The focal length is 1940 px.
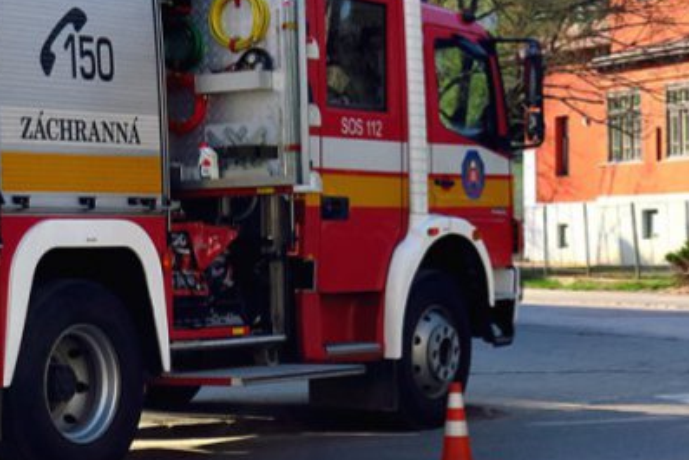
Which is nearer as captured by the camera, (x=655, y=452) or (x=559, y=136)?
(x=655, y=452)

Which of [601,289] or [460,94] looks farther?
[601,289]

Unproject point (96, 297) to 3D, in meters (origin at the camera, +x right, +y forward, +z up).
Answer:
(-1.38, 10.77, -0.38)

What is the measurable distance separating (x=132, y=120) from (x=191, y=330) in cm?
147

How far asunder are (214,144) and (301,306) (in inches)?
48.4

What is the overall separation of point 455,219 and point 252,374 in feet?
9.78

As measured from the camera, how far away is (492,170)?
1492 centimetres

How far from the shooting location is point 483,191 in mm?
14792

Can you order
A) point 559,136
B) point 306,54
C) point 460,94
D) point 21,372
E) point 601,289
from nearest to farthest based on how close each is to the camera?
1. point 21,372
2. point 306,54
3. point 460,94
4. point 601,289
5. point 559,136

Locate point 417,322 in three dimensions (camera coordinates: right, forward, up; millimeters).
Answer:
(509, 13812, -646)

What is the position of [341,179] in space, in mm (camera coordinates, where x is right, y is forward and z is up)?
(-24, 12984, 336)

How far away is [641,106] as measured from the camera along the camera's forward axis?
4920 cm

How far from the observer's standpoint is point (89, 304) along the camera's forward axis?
421 inches

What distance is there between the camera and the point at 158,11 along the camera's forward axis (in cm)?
1149

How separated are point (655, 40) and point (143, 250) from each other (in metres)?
37.7

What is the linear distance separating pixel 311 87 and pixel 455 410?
2.60 meters

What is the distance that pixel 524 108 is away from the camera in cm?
1493

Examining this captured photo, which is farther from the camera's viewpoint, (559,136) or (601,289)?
(559,136)

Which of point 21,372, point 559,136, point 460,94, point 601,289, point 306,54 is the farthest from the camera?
point 559,136

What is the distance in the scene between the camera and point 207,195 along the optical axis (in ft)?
40.6

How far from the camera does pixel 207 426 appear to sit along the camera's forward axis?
14.6m

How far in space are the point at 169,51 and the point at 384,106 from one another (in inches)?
78.7

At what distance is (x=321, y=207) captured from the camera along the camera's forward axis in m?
12.7
